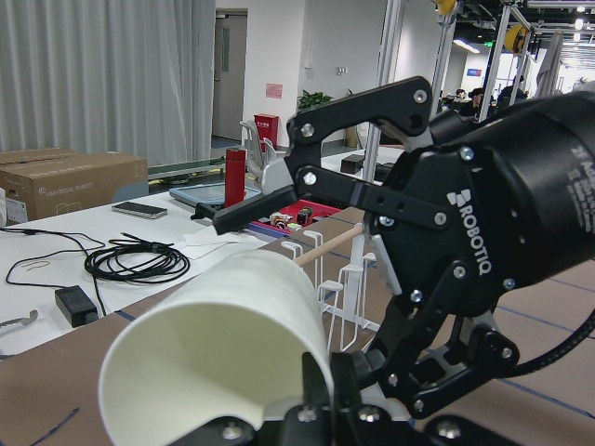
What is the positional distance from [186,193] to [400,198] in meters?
1.414

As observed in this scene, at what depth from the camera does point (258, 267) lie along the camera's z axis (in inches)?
7.16

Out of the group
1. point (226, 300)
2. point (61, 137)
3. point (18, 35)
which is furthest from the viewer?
point (61, 137)

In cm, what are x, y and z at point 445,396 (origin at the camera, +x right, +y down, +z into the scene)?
(6.7, 7.9, 19.7)

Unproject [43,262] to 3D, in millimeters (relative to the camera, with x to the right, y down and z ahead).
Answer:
(-594, 87, 996)

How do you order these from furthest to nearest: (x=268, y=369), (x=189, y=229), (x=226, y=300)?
1. (x=189, y=229)
2. (x=268, y=369)
3. (x=226, y=300)

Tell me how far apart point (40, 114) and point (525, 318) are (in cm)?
359.6

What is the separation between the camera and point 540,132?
17.2 cm

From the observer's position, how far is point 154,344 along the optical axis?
0.184 m

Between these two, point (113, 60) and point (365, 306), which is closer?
point (365, 306)

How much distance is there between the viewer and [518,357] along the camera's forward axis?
198 mm

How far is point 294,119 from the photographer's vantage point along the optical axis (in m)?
0.168

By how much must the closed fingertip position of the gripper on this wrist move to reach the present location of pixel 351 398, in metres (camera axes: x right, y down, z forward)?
(0.003, -0.007, -0.035)

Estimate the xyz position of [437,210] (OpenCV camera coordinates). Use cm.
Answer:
(5.7, -0.6, 17.8)

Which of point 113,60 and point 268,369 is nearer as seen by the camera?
point 268,369

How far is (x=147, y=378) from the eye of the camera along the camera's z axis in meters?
0.178

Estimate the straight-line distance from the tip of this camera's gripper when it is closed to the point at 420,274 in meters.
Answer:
0.060

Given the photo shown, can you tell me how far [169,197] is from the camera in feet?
5.064

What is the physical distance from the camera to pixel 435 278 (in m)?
0.189

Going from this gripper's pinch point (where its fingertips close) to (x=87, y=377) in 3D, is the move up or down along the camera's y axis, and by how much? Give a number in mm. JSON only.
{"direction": "down", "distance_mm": 139}

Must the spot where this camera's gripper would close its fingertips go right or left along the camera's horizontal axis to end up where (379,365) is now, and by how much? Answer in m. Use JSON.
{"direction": "right", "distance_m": 0.024}

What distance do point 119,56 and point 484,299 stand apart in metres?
4.103

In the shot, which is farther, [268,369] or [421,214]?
[268,369]

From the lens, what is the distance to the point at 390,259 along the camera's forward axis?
7.28 inches

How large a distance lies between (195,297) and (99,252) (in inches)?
39.04

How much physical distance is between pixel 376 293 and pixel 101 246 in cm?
71.0

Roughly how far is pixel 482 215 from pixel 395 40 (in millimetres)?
1259
